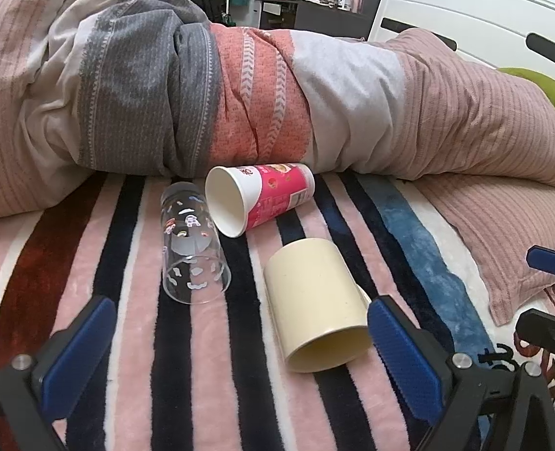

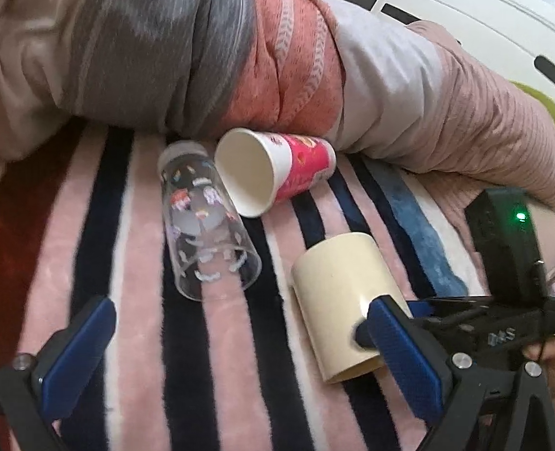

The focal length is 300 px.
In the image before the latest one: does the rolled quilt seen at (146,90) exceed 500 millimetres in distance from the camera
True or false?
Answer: False
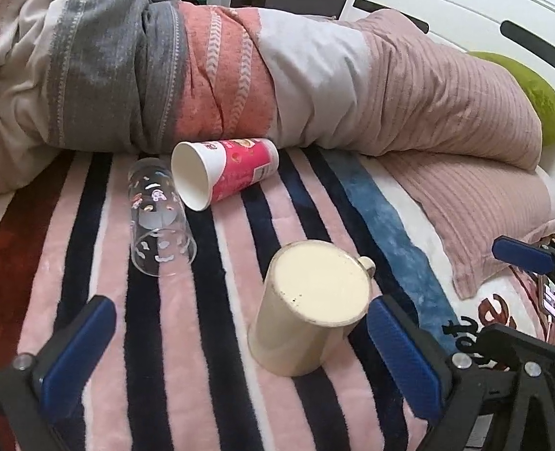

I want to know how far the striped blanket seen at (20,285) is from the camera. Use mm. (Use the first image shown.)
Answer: About 222 millimetres
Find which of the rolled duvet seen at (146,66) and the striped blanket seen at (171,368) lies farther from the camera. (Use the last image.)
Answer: The rolled duvet
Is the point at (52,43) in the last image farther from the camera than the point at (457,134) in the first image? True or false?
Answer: False
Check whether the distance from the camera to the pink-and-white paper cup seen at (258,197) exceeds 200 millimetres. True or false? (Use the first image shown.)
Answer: True
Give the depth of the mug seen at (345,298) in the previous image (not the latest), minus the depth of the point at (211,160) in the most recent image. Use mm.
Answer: -107 millimetres
